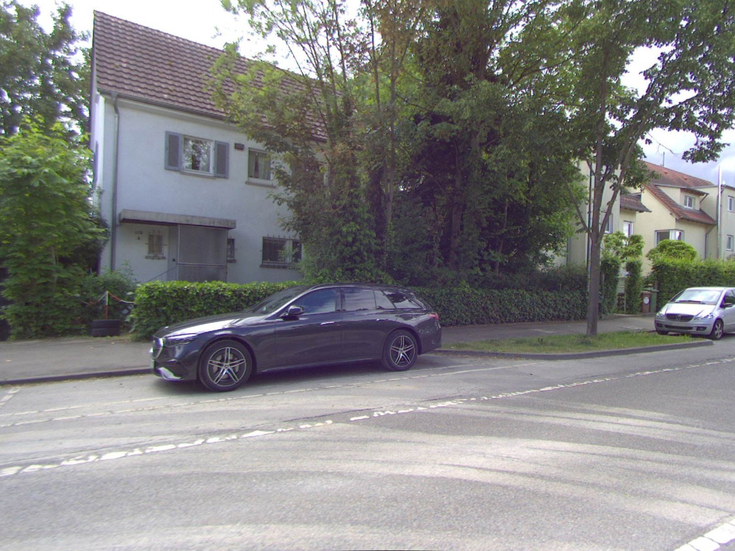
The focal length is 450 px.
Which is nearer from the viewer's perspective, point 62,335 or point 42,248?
point 62,335

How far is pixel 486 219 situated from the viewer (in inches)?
646

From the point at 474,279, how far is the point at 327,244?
5240 millimetres

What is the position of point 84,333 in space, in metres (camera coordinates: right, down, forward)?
(-6.40, 1.27, 10.62)

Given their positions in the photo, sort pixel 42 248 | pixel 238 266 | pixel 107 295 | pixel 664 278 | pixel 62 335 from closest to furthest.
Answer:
pixel 62 335 → pixel 107 295 → pixel 42 248 → pixel 238 266 → pixel 664 278

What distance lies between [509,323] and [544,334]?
273 centimetres

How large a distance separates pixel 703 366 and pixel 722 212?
103 feet

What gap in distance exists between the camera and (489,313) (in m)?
14.9

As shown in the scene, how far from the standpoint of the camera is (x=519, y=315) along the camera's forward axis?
15.6 m

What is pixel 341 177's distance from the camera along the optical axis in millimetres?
12265

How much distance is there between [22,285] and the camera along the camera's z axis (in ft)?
38.2

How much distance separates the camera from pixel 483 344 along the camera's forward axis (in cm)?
1003

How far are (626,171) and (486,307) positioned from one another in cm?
568

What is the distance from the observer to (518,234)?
56.1 ft

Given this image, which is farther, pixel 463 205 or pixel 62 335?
pixel 463 205

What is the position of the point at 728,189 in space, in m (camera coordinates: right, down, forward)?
(26.91, -6.13, 32.32)

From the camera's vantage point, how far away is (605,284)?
59.1 ft

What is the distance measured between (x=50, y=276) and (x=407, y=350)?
9.34 metres

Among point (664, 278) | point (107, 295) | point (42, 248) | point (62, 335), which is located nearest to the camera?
point (62, 335)

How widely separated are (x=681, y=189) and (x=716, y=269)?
11.1 m

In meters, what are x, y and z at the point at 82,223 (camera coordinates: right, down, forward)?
(-7.75, -1.36, 12.82)

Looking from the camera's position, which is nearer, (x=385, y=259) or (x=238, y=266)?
(x=385, y=259)

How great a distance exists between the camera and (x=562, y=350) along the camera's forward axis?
9.18m
